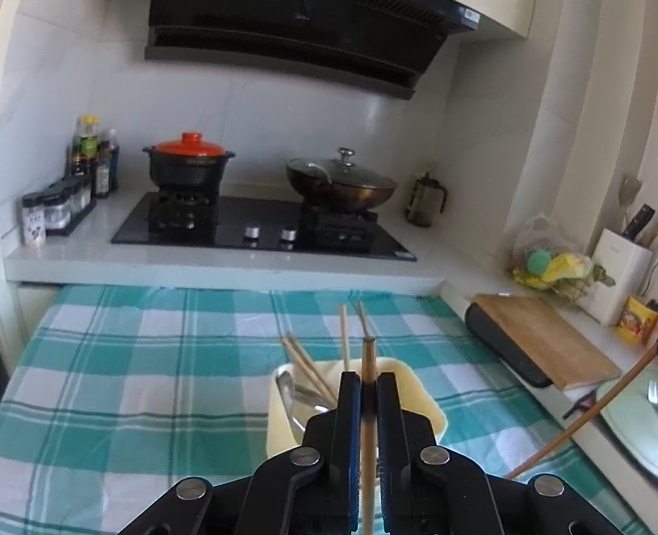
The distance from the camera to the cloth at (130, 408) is forty-one centimetres.
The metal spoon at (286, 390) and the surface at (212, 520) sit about thirty-one centimetres from each other.
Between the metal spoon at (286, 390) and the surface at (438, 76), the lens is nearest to the metal spoon at (286, 390).
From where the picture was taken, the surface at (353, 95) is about one hundred nineteen centimetres away.
